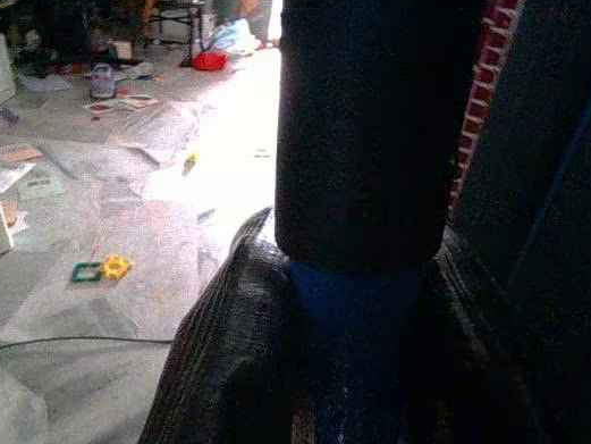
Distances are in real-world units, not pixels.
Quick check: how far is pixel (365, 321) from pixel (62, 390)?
They're about 922 millimetres apart.
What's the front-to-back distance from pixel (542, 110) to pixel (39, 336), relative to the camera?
Just about 504 millimetres.
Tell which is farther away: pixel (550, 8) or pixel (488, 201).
Pixel (488, 201) lies farther out.
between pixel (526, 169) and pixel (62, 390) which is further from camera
That would be pixel (62, 390).
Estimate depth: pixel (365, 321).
I'd say 64 millimetres.
